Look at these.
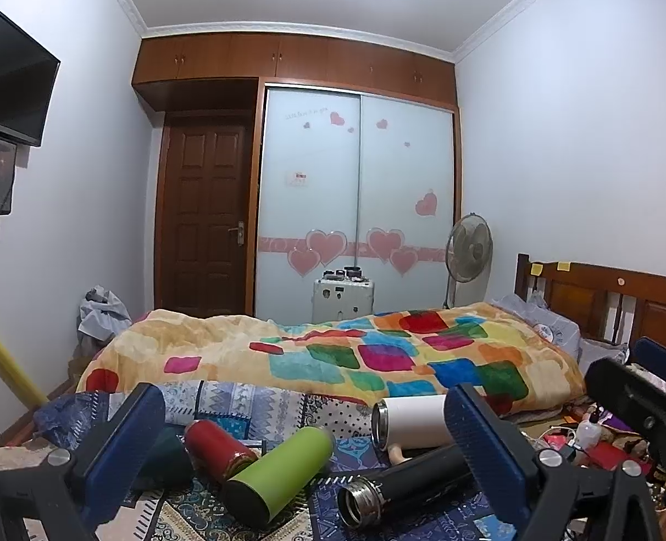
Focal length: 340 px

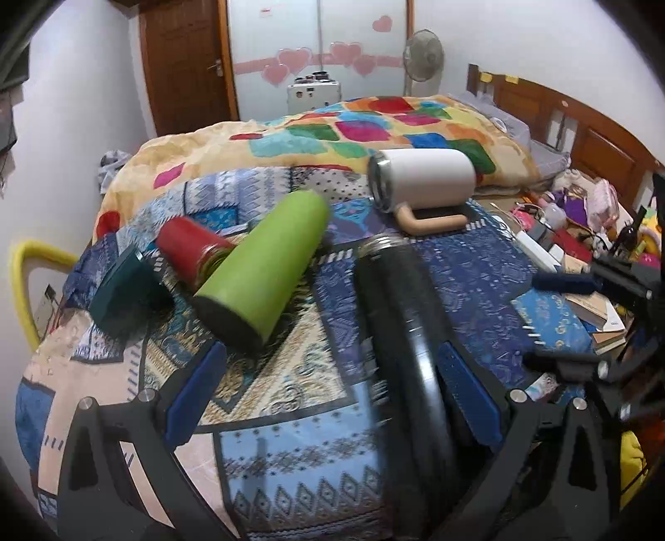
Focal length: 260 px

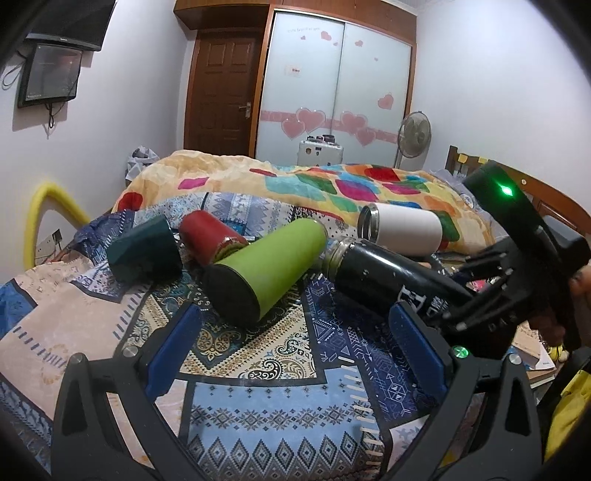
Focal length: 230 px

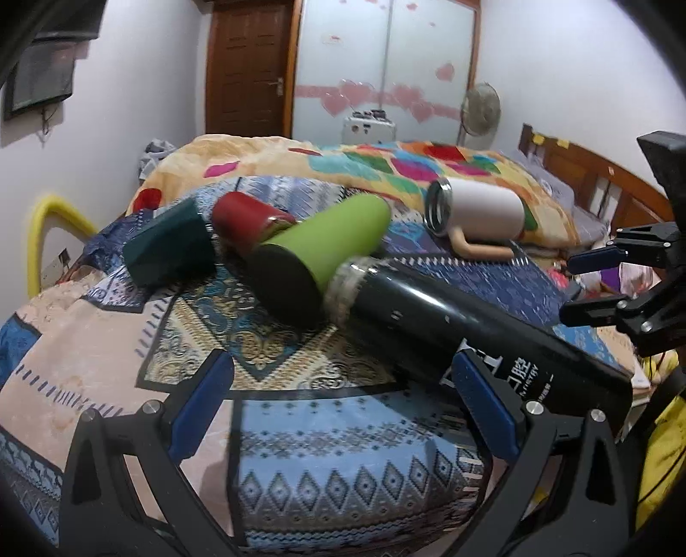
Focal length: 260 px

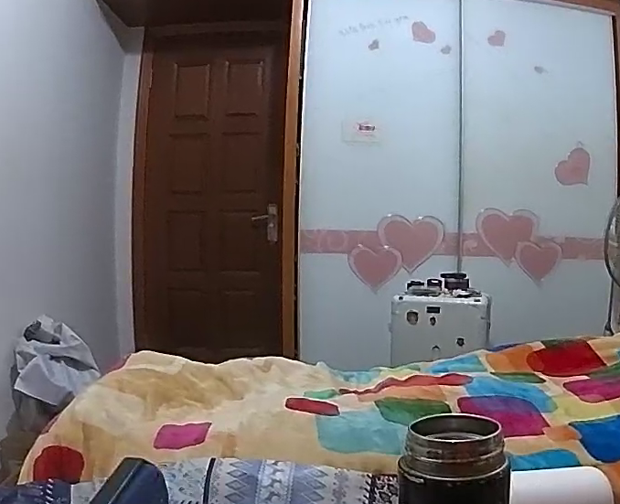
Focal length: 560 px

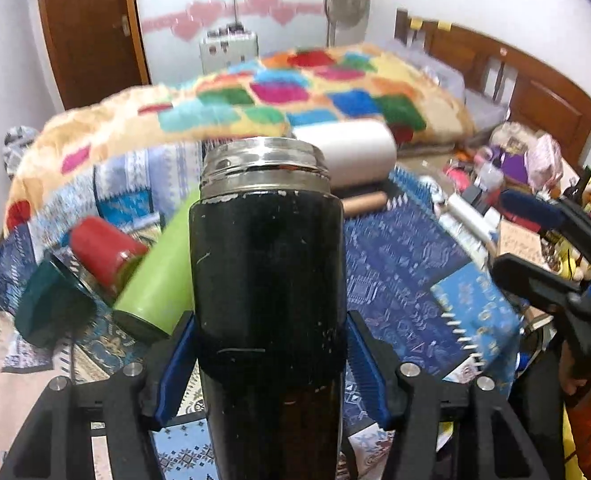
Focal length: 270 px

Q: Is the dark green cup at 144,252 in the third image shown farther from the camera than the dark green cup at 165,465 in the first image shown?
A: No.
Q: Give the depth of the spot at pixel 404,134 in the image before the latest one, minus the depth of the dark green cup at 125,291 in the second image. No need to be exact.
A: 218 cm.
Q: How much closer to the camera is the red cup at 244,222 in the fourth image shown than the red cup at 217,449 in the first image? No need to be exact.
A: 13 cm.
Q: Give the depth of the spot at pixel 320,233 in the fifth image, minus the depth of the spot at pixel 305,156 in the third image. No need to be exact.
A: 65 cm.
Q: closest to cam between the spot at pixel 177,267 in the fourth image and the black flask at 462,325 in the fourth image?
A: The black flask at 462,325 in the fourth image.
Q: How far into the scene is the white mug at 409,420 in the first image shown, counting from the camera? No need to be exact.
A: Approximately 44 cm.
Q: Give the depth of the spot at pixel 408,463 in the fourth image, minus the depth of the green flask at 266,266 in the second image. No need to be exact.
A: -8 cm.
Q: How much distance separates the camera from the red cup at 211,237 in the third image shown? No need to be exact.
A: Approximately 24 cm.
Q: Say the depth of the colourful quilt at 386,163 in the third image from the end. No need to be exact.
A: Approximately 75 cm.
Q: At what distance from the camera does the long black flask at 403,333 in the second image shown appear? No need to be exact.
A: Approximately 14 cm.
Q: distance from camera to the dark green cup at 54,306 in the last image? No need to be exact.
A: Approximately 18 cm.
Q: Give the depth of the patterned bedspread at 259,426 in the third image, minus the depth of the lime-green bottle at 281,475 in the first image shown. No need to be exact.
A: -20 cm.
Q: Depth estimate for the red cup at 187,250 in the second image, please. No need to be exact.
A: Approximately 21 cm.
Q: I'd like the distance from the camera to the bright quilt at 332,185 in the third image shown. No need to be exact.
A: Approximately 80 cm.
